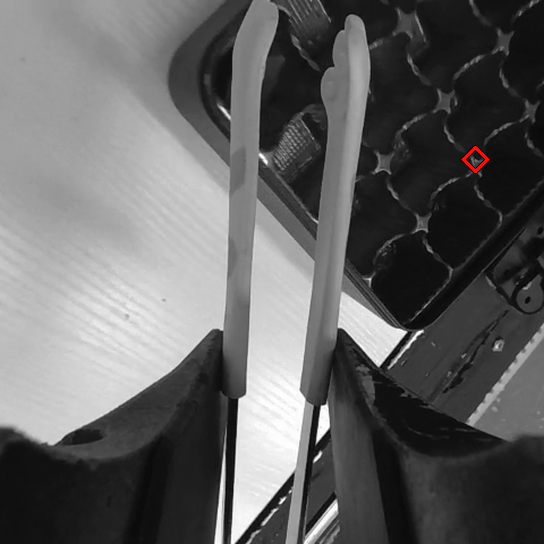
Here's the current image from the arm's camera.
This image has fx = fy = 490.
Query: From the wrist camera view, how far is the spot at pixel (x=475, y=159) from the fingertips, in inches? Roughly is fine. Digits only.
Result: 7
